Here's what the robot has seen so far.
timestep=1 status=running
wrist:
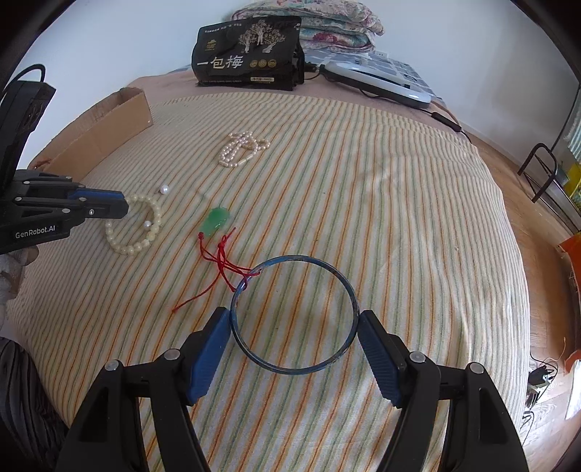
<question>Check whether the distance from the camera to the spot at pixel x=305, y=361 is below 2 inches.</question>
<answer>No</answer>
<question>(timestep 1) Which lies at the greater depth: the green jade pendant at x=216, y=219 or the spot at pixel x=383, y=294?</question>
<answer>The green jade pendant at x=216, y=219.</answer>
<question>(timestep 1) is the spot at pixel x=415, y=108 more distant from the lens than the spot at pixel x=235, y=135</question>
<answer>Yes</answer>
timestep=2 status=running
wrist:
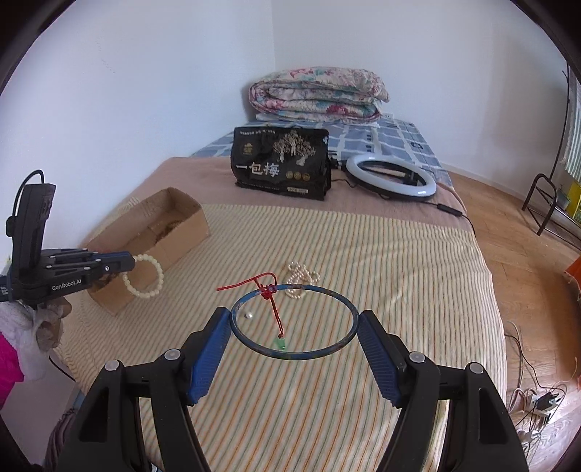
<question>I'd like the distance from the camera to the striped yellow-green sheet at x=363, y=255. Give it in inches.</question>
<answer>I'd estimate 13.8 inches.</answer>
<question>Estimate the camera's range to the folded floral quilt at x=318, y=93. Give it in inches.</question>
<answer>It's about 37.1 inches away.</answer>
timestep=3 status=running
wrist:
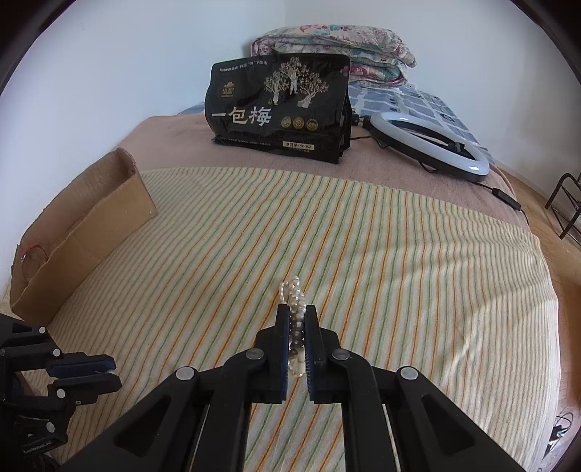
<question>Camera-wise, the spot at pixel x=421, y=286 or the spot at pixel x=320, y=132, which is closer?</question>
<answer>The spot at pixel x=421, y=286 is closest.</answer>
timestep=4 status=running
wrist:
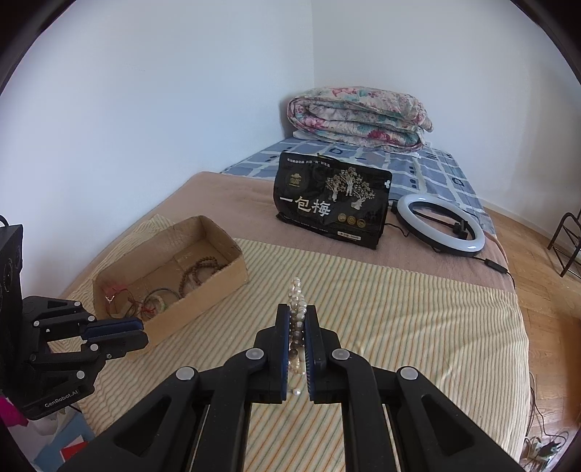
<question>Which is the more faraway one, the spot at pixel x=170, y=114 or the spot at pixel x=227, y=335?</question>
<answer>The spot at pixel x=170, y=114 sits farther back.</answer>
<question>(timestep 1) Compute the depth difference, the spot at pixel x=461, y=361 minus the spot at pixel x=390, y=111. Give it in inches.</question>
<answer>Something like -7.5 inches.</answer>
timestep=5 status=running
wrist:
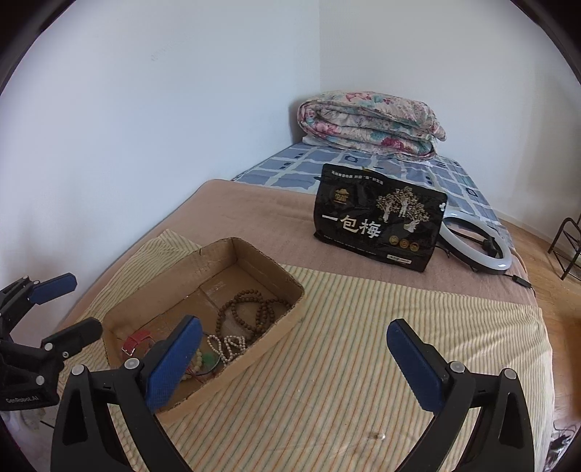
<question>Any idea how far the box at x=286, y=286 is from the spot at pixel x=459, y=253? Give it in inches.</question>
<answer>Just about 14.5 inches.</answer>
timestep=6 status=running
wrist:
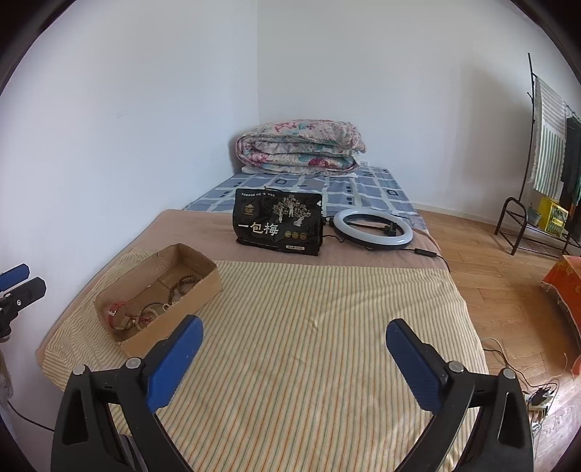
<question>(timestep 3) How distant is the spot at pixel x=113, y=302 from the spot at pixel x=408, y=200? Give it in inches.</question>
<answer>It's about 13.0 inches.</answer>
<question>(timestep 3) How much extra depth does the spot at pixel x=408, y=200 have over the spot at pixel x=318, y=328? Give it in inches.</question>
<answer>It's 5.2 inches deeper.</answer>
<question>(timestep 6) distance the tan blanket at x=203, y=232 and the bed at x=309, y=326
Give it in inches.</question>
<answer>It comes to 18.3 inches.</answer>
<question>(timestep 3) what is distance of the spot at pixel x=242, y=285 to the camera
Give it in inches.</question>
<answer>Looks like 6.8 inches.</answer>
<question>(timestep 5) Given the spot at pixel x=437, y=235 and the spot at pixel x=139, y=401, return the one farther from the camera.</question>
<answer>The spot at pixel x=437, y=235 is further away.</answer>
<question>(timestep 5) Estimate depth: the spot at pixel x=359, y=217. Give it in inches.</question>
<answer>It's about 15.3 inches away.</answer>
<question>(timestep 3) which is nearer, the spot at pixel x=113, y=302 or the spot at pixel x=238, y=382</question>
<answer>That's the spot at pixel x=238, y=382.</answer>
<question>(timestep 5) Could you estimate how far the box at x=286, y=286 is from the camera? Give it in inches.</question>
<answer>Roughly 11.8 inches from the viewpoint.</answer>
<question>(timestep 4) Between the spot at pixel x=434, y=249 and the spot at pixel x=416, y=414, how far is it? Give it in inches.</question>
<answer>Looks like 17.7 inches.</answer>
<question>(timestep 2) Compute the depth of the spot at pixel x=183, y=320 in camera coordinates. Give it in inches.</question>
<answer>It's 11.1 inches away.</answer>
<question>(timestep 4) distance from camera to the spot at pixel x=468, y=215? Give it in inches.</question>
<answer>18.4 inches, roughly.</answer>
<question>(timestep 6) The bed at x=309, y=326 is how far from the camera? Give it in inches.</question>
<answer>Its depth is about 14.9 inches.</answer>
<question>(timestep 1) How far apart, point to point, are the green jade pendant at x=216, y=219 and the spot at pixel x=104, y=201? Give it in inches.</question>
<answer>They're about 4.0 inches apart.</answer>
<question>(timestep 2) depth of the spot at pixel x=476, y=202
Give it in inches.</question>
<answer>Maybe 41.8 inches.</answer>
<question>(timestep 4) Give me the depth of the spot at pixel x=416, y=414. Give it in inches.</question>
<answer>Somewhere near 1.8 inches.</answer>
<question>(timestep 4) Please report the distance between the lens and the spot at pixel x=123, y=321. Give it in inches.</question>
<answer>5.4 inches or so.</answer>
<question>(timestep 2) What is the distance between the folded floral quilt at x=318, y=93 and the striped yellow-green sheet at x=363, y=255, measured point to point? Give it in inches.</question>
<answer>It's about 40.1 inches.</answer>
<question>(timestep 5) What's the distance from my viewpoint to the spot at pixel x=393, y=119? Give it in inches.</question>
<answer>That's 32.4 inches.</answer>
